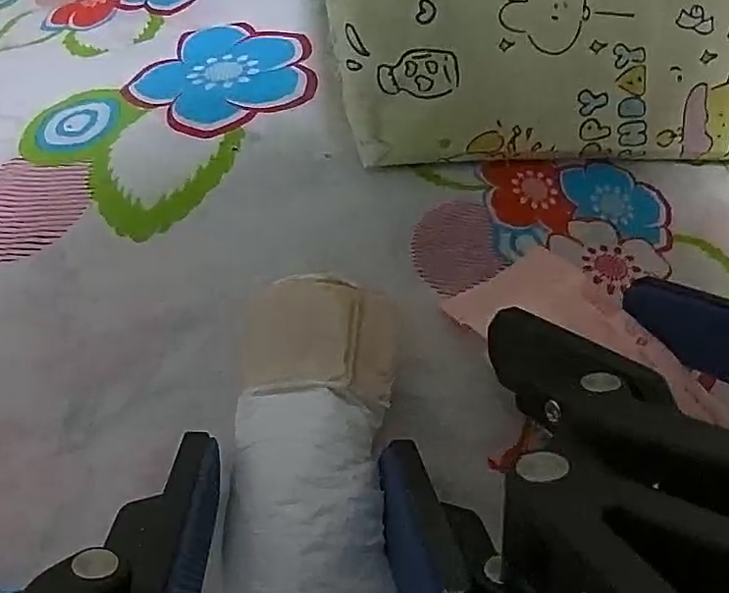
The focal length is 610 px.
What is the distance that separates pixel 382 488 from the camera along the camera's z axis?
111 millimetres

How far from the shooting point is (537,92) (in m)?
0.172

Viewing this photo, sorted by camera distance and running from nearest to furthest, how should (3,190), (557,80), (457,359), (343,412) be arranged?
(343,412)
(457,359)
(557,80)
(3,190)

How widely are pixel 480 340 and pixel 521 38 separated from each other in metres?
0.085

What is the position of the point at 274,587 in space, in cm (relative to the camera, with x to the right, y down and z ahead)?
(-1.5, 5.1, 9.6)

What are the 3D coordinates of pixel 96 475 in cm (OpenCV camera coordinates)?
(-6.1, 4.2, 12.6)

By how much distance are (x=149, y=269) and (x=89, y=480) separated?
0.067 metres

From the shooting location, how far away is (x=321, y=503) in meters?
0.106

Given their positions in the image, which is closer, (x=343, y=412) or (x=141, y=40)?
(x=343, y=412)

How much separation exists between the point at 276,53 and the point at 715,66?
182 millimetres

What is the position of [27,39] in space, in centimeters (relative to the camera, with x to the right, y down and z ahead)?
(-18.8, -14.9, 28.4)

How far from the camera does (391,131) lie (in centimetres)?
18.1

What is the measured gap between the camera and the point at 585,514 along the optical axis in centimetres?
6.8

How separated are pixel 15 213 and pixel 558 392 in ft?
0.601

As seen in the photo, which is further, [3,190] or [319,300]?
[3,190]

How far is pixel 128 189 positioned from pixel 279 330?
0.093m

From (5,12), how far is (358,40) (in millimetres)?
311

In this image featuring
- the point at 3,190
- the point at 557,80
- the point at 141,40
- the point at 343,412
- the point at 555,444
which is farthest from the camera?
the point at 141,40

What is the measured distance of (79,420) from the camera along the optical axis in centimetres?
13.5

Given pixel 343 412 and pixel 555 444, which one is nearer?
pixel 555 444

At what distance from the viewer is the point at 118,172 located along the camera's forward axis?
198 millimetres

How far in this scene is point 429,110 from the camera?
6.84 inches

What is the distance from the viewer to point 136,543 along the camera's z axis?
0.264 ft
